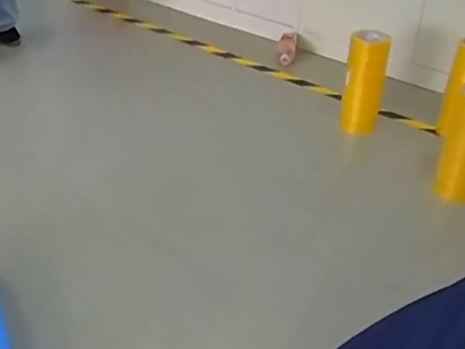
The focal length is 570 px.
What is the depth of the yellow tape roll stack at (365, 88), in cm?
156.2
